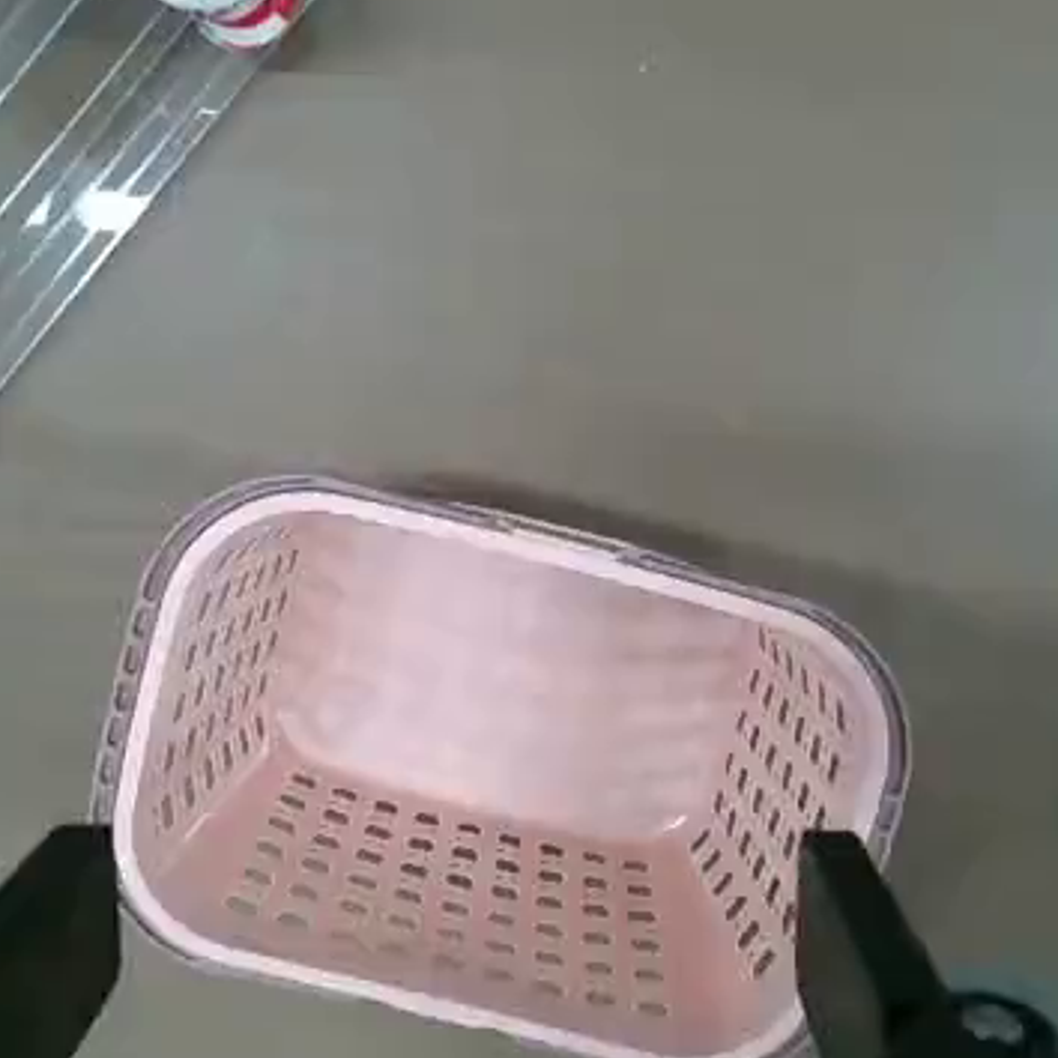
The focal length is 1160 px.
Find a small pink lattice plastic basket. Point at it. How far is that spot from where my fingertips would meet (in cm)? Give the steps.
Where the fingertips would meet: at (464, 847), depth ≈ 15.6 cm
Small pink lattice plastic basket: at (449, 766), depth ≈ 61.0 cm
Ahead = object depth - fingertip depth = 61.0 - 15.6 = 45.4 cm
Right of the fingertips ≈ -3.1 cm
Down from the fingertips ≈ 10.5 cm
Straight-line distance = sqrt(ahead^2 + right^2 + down^2) = sqrt(45.4^2 + (-3.1)^2 + 10.5^2) = 46.7 cm
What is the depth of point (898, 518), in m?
0.60
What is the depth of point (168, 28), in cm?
57.6
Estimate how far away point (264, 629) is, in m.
0.56
